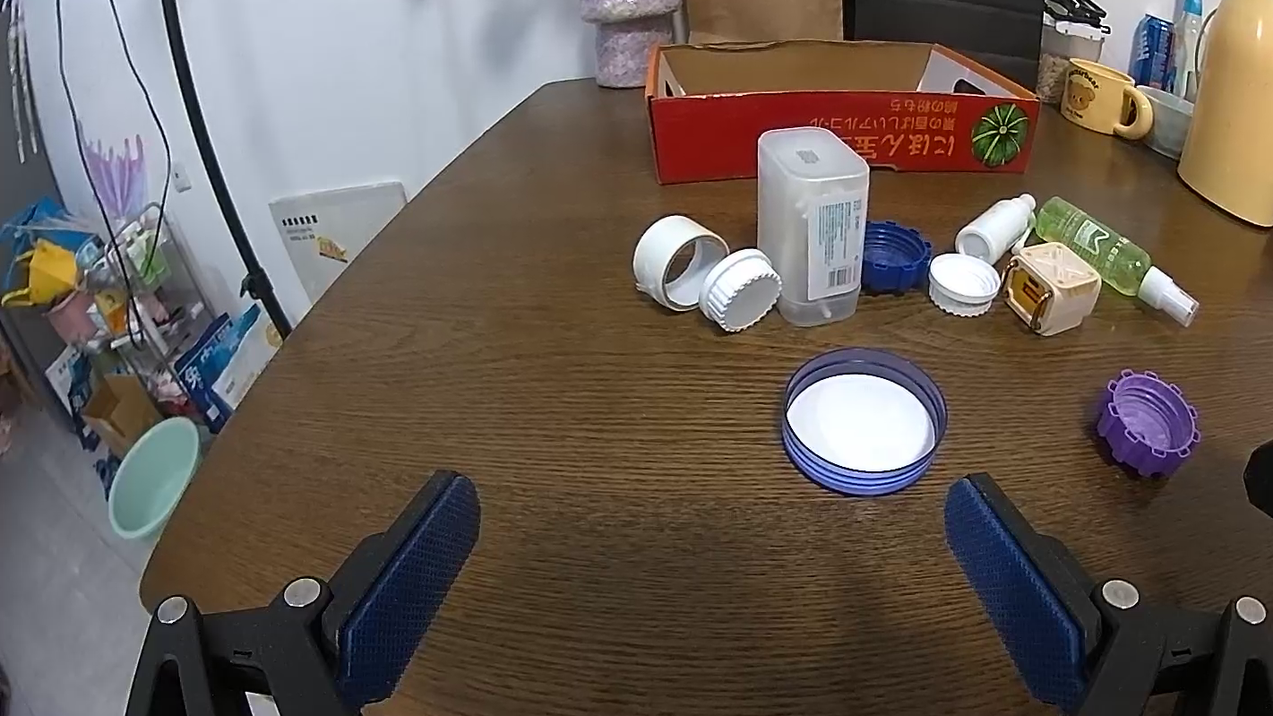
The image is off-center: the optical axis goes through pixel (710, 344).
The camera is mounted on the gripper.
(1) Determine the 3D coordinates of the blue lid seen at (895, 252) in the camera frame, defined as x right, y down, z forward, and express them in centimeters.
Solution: (10.4, -3.4, 29.7)
